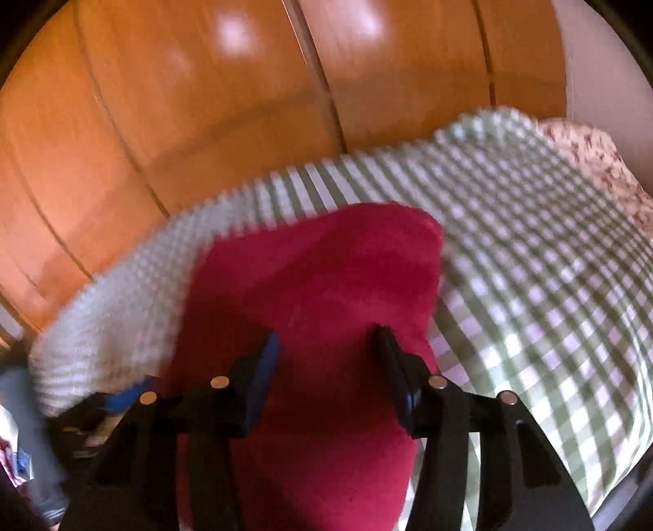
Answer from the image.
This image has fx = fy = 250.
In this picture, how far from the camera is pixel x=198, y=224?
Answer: Somewhere near 378 mm.
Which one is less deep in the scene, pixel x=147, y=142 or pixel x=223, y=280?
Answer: pixel x=223, y=280
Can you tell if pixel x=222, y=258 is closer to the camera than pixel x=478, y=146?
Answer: yes
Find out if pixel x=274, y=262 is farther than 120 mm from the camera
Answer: yes
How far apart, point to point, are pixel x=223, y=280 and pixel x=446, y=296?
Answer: Somewhere around 159 mm.
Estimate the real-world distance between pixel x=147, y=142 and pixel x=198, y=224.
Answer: Roughly 211 mm.
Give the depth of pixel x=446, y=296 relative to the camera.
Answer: It's 173 mm away.
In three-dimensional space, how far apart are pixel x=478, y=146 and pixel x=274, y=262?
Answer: Just about 372 mm.
